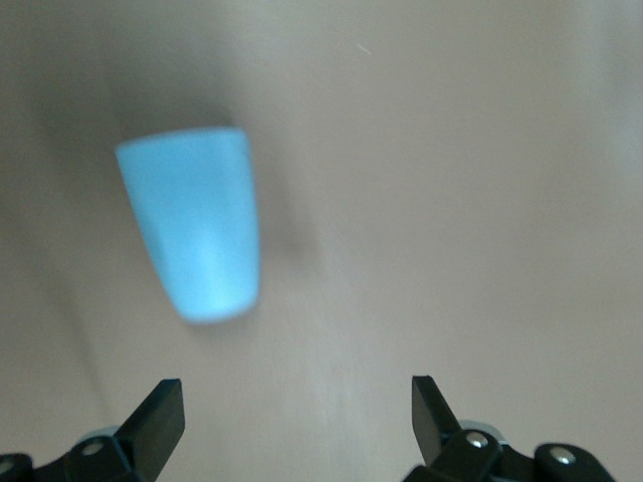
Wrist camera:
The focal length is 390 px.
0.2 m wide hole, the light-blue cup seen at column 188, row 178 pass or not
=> Yes.
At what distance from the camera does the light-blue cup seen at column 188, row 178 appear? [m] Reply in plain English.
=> In this image, the depth of the light-blue cup seen at column 188, row 178 is roughly 0.203 m.
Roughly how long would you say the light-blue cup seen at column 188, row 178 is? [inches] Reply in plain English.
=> In real life, the light-blue cup seen at column 188, row 178 is about 4.3 in long.
